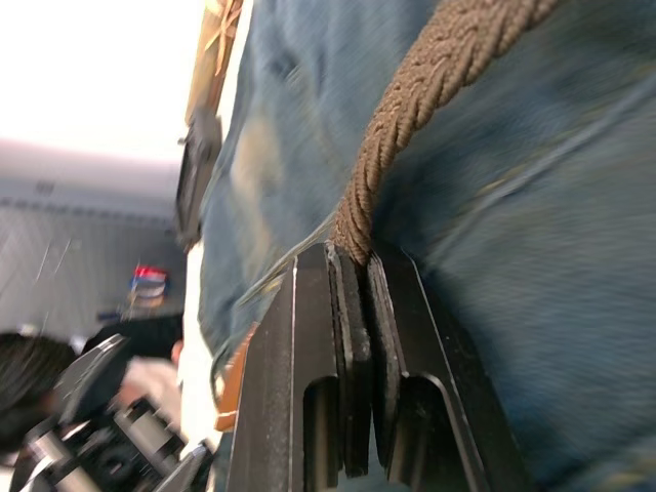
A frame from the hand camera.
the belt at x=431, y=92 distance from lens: 0.068 m
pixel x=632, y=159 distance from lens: 0.060 m
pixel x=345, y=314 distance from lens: 0.067 m
